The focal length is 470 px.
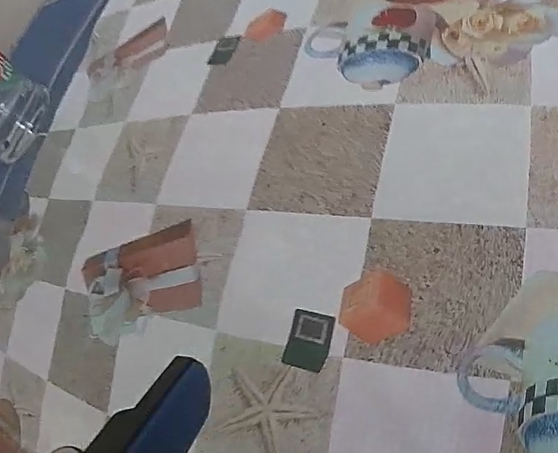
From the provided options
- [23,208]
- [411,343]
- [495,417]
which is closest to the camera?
[495,417]

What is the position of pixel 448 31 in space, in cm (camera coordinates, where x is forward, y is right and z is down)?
(22.2, 8.7, -10.6)

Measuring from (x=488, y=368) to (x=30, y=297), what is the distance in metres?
0.306

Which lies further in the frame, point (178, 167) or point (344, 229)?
point (178, 167)

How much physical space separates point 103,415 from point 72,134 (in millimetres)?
226

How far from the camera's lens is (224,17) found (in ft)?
1.033

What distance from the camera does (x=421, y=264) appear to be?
18.3cm

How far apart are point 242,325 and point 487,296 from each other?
4.32 inches

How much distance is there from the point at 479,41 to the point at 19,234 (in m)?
0.362

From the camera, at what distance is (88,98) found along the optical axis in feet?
1.200

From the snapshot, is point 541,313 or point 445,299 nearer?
point 541,313

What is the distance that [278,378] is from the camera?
0.194 metres

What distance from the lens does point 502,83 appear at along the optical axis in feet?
0.642

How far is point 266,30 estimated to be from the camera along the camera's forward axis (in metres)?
0.287

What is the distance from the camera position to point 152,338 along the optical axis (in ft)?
0.775

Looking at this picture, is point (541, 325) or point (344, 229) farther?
point (344, 229)

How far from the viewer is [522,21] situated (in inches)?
7.97

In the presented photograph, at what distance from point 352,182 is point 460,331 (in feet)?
0.280

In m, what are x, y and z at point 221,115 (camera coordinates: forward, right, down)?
(0.274, -0.036, -0.066)

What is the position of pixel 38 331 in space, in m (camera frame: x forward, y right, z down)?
(0.290, -0.173, 0.071)

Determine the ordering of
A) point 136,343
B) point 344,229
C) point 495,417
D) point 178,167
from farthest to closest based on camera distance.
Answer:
point 178,167, point 136,343, point 344,229, point 495,417

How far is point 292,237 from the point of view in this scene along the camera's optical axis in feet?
0.712

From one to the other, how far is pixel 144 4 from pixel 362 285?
0.333 metres
